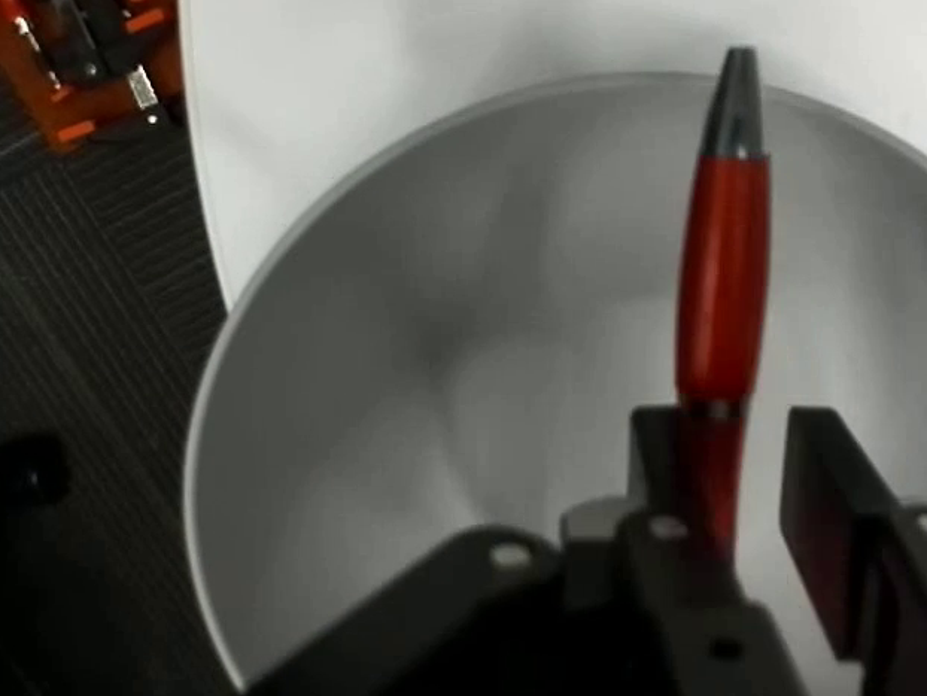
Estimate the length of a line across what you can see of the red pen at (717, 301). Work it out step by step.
Actual span ~ 1.3 cm
Opposite edges: (679, 298), (765, 306)
Span in the image = sqrt((765 - 679)**2 + (306 - 298)**2) = 86 px
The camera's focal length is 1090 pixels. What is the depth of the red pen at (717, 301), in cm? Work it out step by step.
Distance from the camera = focal length * actual span / span in the image = 1090 * 1.3 / 86 = 16.5 cm
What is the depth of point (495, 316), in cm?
25.3
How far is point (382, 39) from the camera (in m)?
0.243
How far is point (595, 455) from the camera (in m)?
0.267
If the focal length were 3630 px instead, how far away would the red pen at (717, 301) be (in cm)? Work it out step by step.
Distance from the camera = focal length * actual span / span in the image = 3630 * 1.3 / 86 = 54.9 cm
